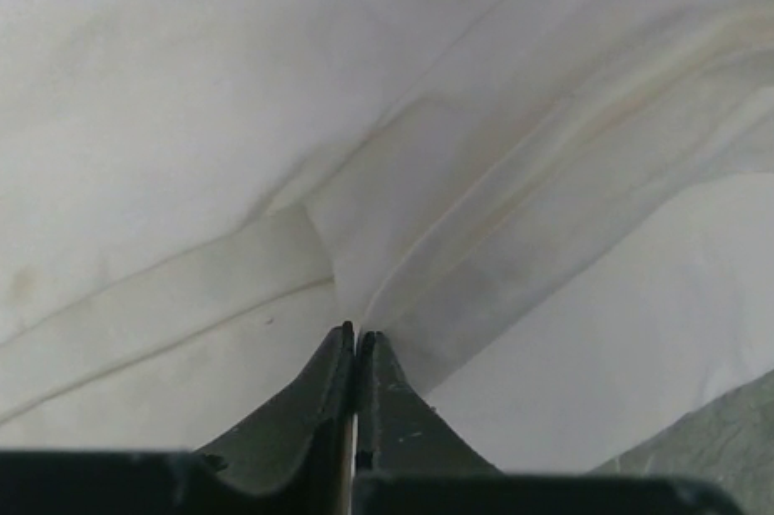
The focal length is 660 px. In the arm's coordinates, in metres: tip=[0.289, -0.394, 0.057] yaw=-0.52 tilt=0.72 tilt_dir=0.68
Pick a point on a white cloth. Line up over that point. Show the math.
White cloth: at (427, 87)
Where the gripper would land: (327, 300)
Error right in the image ~ 0.026 m
Error up in the image ~ 0.059 m
Image right, in the arm's axes = (cos(yaw), sin(yaw)) = (cos(-0.52), sin(-0.52)) = (0.868, -0.497)
Image up, in the arm's axes = (-sin(yaw), cos(yaw)) = (0.497, 0.868)
Move = error right * image right + error up * image up = 0.026 * (0.868, -0.497) + 0.059 * (0.497, 0.868) = (0.052, 0.038) m
New position = tip + move = (0.289, -0.394) + (0.052, 0.038) = (0.341, -0.356) m
Length of the move = sqrt(0.052**2 + 0.038**2) = 0.064 m
Lined up before moving (within 0.02 m)? 0.064 >= 0.02, so no
